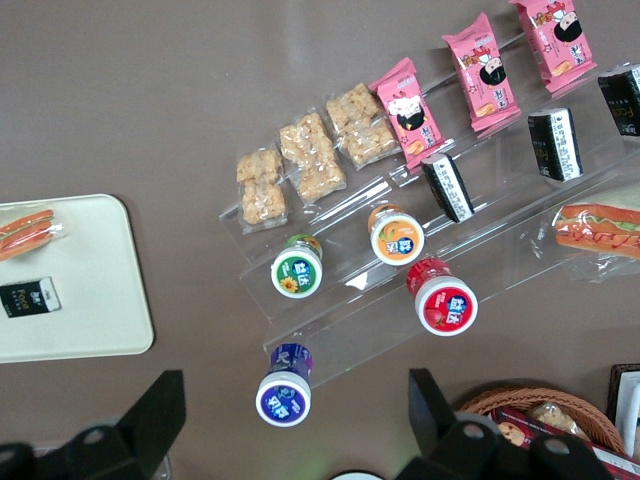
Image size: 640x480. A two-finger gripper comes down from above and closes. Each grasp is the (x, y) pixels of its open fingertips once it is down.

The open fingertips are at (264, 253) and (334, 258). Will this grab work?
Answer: Yes

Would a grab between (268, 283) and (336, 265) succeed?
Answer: Yes

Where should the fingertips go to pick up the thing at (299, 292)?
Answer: [[268, 254], [329, 277]]

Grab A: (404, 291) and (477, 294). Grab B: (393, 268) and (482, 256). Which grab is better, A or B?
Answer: A

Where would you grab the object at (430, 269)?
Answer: [[406, 316], [474, 277]]

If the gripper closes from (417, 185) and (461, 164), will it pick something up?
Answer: Yes

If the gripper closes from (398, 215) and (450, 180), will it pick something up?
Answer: No

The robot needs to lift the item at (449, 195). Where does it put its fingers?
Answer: [[424, 197], [465, 176]]

